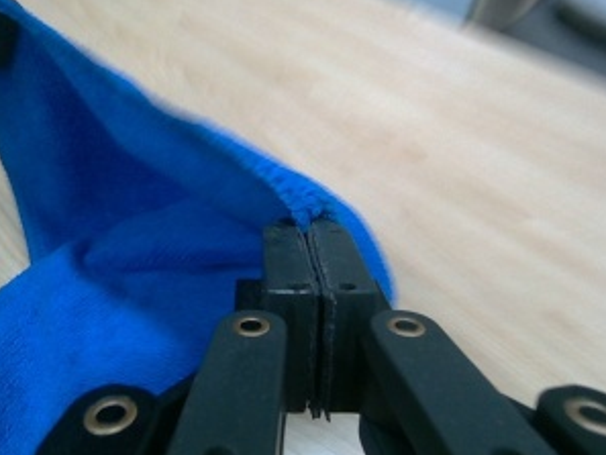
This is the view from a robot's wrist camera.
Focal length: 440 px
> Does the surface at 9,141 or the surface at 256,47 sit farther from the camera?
the surface at 256,47
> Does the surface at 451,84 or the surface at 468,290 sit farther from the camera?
the surface at 451,84
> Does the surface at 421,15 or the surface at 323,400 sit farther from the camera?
the surface at 421,15
